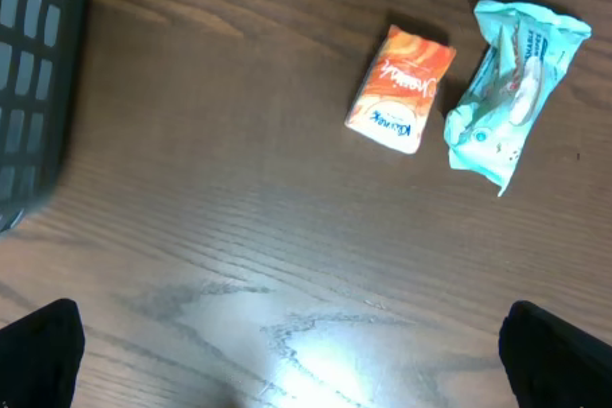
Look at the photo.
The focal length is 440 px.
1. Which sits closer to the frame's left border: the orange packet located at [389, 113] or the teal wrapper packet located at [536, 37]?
the orange packet
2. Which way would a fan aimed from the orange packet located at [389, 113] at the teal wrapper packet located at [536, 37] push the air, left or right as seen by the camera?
right
